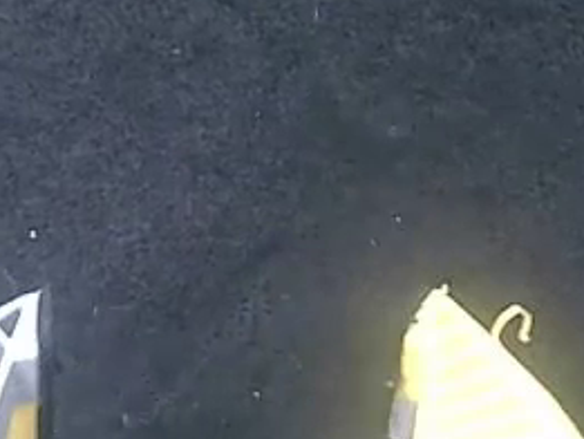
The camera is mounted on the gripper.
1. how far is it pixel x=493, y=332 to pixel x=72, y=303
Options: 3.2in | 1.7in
3.2in
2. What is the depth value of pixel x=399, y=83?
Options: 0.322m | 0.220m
0.220m
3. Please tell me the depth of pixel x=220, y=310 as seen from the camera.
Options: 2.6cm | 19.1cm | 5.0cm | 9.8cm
19.1cm
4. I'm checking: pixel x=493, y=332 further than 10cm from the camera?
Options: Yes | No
Yes
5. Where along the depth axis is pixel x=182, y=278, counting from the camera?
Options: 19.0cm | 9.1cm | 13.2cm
19.0cm
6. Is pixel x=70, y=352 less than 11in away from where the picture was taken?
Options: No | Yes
Yes
